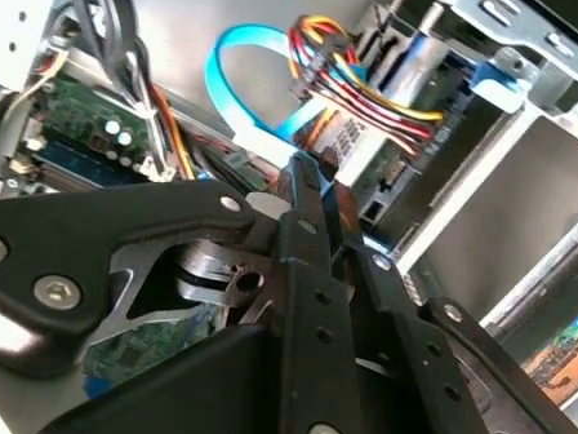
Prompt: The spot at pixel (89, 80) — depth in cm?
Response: 31.3 cm, roughly.

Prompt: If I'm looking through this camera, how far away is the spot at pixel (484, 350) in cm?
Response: Close to 10.9 cm.

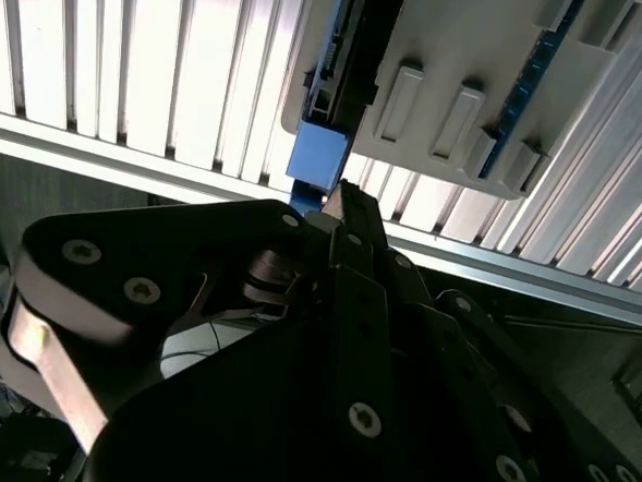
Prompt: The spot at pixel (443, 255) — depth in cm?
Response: 39.6 cm, roughly.

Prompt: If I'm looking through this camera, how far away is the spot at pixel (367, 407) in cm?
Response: Close to 6.7 cm.

